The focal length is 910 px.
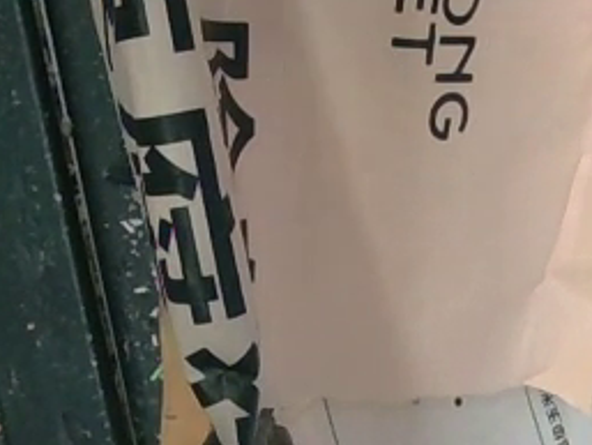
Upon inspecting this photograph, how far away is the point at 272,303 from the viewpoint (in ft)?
0.466

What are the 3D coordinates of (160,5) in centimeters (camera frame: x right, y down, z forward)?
(-1.5, -2.4, 10.6)

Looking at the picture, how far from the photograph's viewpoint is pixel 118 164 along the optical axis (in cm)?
30.9

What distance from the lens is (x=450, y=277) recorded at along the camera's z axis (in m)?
0.158

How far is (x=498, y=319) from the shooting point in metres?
0.165

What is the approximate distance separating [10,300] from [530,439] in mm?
196

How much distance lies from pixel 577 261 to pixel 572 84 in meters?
0.033

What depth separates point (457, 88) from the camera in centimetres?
14.5

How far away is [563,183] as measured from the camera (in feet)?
0.518

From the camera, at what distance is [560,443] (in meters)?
0.182

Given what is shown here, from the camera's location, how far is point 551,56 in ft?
0.483

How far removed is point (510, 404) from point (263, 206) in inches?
2.79

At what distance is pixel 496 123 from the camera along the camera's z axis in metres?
0.149

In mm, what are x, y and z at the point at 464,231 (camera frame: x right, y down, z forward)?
(29, 2, 155)

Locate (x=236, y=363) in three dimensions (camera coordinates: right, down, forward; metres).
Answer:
(-0.008, 0.018, 0.113)

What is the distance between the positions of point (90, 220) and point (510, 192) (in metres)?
0.187
